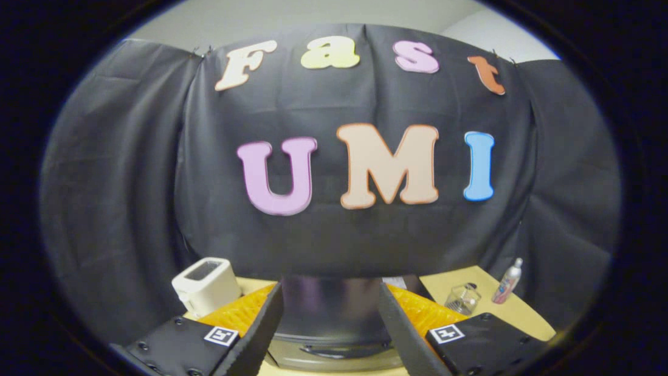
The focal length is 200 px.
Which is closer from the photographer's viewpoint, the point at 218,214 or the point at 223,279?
the point at 223,279

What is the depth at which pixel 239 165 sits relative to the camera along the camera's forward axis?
0.68 meters

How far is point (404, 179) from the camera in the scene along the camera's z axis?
0.67 metres

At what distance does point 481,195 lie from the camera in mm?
664

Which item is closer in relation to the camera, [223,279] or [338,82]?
[223,279]

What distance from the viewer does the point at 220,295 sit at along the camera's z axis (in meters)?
0.41

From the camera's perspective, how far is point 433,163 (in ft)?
2.15

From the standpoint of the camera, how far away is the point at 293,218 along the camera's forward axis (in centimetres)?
69.3

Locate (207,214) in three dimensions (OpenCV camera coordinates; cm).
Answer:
(-52.8, 11.2, 70.6)

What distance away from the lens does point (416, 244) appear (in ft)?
2.27

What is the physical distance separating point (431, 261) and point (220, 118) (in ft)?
3.60

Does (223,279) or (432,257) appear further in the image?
(432,257)

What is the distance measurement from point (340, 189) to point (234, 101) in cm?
59.2

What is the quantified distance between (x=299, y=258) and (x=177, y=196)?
25.43 inches

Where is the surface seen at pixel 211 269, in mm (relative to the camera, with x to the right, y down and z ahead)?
(-399, 289, 505)

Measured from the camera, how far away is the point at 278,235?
701 millimetres

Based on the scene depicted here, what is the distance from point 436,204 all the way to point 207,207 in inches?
35.60

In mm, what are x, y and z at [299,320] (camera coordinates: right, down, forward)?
(-64, 271, 278)

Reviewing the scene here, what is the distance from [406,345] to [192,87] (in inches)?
45.61

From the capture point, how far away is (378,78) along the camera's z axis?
2.096 feet

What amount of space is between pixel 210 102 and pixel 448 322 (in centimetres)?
99.5
